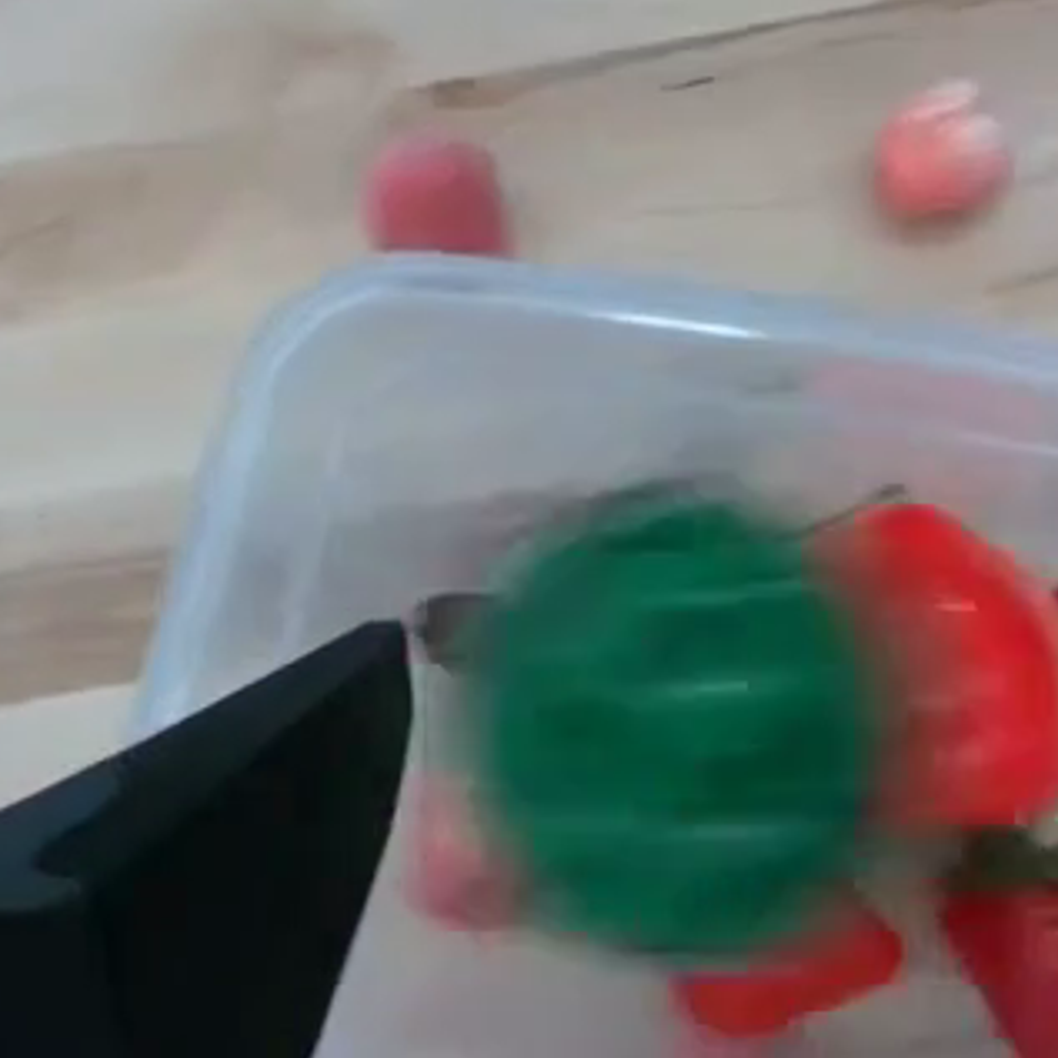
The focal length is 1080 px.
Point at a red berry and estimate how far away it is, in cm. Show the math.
Location: (435, 191)
Edges: (365, 195), (502, 195)
Apparent span = 502 - 365 = 137 px
Actual span ≈ 2.9 cm
Distance from the camera = focal length · actual span / apparent span = 1080 · 2.9 / 137 = 22.9 cm
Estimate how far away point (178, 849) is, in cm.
6.6
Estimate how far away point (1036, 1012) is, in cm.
18.1
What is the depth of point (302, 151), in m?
0.256
